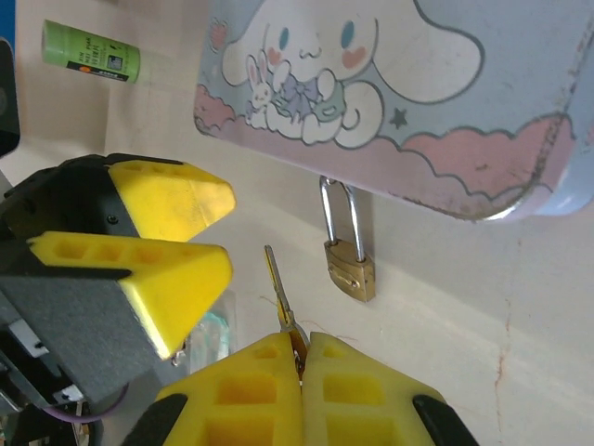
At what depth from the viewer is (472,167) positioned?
87 millimetres

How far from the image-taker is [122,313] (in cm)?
11.3

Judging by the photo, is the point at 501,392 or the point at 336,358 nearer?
the point at 336,358

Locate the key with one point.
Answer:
[277, 283]

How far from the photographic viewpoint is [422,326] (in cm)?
17.9

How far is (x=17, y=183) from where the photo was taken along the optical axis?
620mm

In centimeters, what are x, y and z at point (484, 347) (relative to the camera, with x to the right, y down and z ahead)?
(8.2, 5.3, 15.6)

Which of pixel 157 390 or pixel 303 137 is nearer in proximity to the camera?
pixel 303 137

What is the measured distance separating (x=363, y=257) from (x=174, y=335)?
0.324ft

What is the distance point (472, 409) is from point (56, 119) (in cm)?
72.6

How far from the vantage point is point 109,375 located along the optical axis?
12.4 centimetres

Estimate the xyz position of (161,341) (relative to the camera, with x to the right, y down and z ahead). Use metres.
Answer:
(-0.044, 0.039, 0.120)

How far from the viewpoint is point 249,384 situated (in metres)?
0.072

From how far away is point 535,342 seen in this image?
0.464 ft

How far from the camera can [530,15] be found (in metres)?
0.078

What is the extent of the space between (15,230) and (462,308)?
188 mm

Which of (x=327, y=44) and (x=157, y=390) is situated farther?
(x=157, y=390)

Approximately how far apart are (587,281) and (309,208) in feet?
0.490
